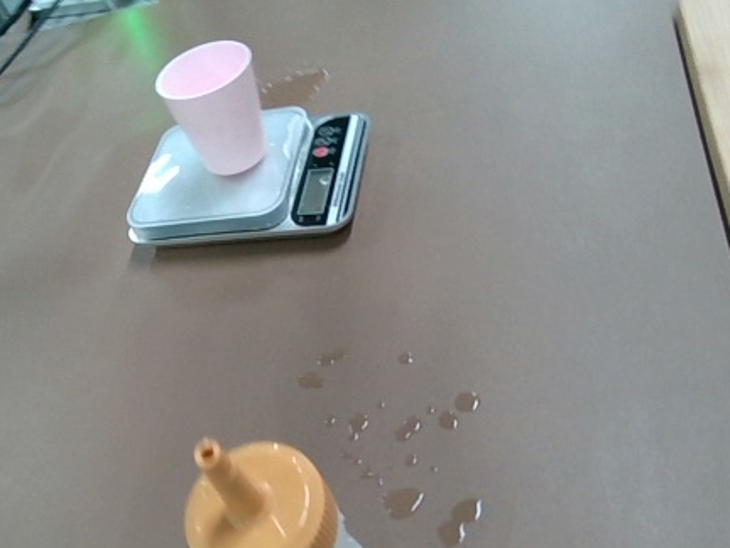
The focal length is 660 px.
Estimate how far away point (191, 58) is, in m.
0.525
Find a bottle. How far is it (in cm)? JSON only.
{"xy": [267, 533], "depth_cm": 21.9}
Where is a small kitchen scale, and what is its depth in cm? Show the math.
Pixel: (301, 191)
Edges: (143, 183), (362, 166)
Apparent size = √((362 − 143)² + (183 − 166)²) = 220 px
Actual size ≈ 19.6 cm
Distance from the camera = focal length × actual size / apparent size = 660 × 19.6 / 220 = 58.8 cm
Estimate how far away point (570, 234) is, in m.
0.463
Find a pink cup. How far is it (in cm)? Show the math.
Pixel: (207, 85)
Edges: (199, 46), (222, 174)
Apparent size = √((222 − 199)² + (174 − 46)²) = 130 px
Actual size ≈ 10.1 cm
Distance from the camera = focal length × actual size / apparent size = 660 × 10.1 / 130 = 51.3 cm
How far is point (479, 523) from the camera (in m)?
0.366
